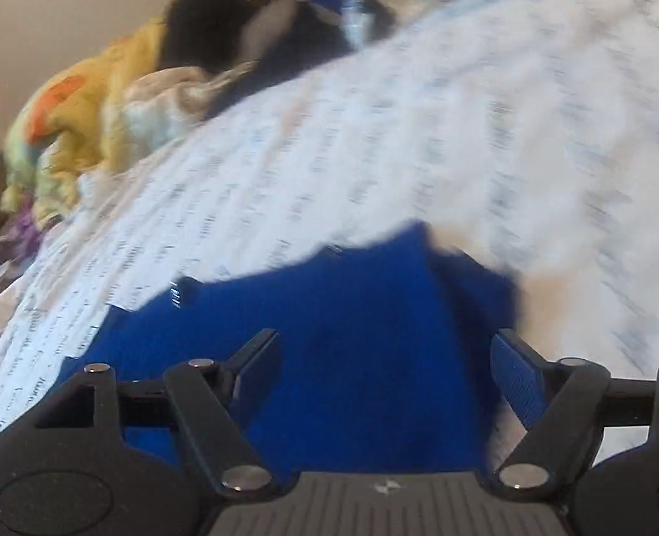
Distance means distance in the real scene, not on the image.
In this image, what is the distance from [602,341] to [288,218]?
309 millimetres

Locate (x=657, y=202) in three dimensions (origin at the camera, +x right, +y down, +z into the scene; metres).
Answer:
(0.200, -0.037, 0.238)

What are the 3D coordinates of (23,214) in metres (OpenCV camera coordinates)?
(-0.820, -0.120, 1.063)

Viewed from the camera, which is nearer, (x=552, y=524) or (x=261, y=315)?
(x=552, y=524)

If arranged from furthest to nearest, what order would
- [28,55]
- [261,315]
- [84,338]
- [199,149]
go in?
[28,55], [199,149], [84,338], [261,315]

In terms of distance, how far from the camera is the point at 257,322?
1.158 ft

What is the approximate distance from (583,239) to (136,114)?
2.958 feet

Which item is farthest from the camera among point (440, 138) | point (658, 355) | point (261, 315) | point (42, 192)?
point (42, 192)

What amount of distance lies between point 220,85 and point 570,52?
691mm

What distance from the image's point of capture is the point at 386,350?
27.6 cm

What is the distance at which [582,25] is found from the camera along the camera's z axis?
41.3 cm

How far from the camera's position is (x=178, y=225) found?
0.58m

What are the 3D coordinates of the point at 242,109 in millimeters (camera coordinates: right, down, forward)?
(-157, -274, 789)

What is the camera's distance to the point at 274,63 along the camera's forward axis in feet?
2.72

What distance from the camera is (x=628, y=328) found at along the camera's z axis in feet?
0.67

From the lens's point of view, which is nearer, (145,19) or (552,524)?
(552,524)

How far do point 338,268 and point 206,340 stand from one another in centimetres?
12.0

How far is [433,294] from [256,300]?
154 mm

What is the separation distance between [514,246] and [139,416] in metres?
0.25

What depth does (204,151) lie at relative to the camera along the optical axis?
72.8cm

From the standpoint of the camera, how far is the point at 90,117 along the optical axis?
0.97 meters

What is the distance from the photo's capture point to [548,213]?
283mm

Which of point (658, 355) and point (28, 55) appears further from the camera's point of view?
point (28, 55)
